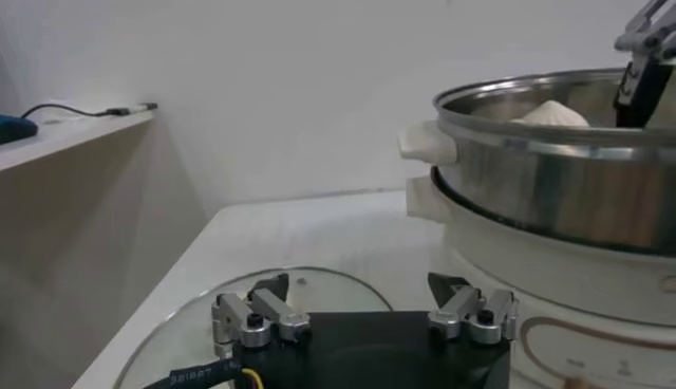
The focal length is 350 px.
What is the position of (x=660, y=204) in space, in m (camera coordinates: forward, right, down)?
(0.185, 0.172, 0.004)

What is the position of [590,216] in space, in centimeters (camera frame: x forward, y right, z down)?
(20.6, 14.9, 1.1)

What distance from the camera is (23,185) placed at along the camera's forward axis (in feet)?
2.323

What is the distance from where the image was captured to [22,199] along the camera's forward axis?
0.721 m

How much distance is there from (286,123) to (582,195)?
0.527m

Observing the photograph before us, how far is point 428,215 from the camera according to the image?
0.319m

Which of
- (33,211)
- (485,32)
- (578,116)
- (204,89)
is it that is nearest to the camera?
(578,116)

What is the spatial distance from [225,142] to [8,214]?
20.16 inches

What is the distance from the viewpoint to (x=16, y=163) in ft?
1.285

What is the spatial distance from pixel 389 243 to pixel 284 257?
15.5cm

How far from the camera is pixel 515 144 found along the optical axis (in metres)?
0.222

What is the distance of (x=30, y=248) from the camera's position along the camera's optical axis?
0.768 metres

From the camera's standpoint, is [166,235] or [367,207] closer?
[367,207]

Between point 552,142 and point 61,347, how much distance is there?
1.164m

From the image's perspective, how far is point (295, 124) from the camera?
650mm

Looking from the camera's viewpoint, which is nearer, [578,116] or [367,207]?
[578,116]

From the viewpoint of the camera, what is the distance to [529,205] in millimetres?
229

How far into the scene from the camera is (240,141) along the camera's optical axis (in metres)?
0.665

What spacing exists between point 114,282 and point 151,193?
262mm

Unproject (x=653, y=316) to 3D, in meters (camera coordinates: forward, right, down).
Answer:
(0.215, 0.195, 0.074)

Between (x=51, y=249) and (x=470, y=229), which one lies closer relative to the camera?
(x=470, y=229)

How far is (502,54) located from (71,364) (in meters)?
1.243

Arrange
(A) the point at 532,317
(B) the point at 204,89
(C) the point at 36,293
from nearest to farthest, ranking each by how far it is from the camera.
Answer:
1. (A) the point at 532,317
2. (B) the point at 204,89
3. (C) the point at 36,293
